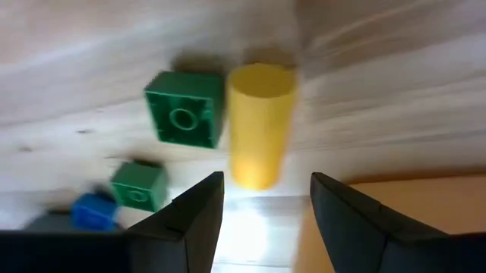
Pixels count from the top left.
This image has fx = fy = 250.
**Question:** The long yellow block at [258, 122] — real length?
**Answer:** I'd put the long yellow block at [258, 122] at 6.7 cm.

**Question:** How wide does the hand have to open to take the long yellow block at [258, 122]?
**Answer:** I'd say 2.8 cm.

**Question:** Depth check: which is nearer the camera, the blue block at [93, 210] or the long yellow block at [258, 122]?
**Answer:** It looks like the long yellow block is nearer.

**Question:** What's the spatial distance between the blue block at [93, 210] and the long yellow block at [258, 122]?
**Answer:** About 18.8 cm apart.

